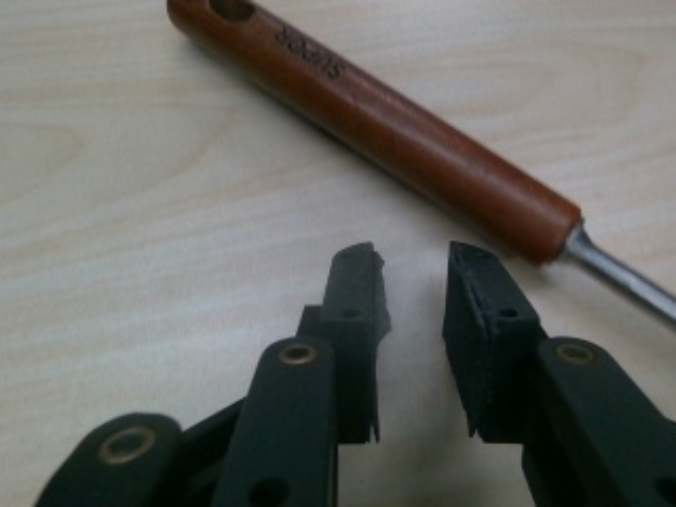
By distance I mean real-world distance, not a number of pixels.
Query: I'm wondering how far point x=134, y=89 is from point x=575, y=49.
Result: It's about 13.3 cm.
Query: Point x=222, y=182 and point x=641, y=484: which of them is farther from the lens?
Result: That would be point x=222, y=182.
Query: how about point x=575, y=49, is it farther than 20 cm from the camera
Answer yes or no.
Result: no
Query: Point x=134, y=89 or point x=465, y=286, farther from camera?
Result: Point x=134, y=89 is further away.
Query: Quick check: how far is point x=620, y=45 from point x=222, y=182?
Result: It's about 12.7 cm.
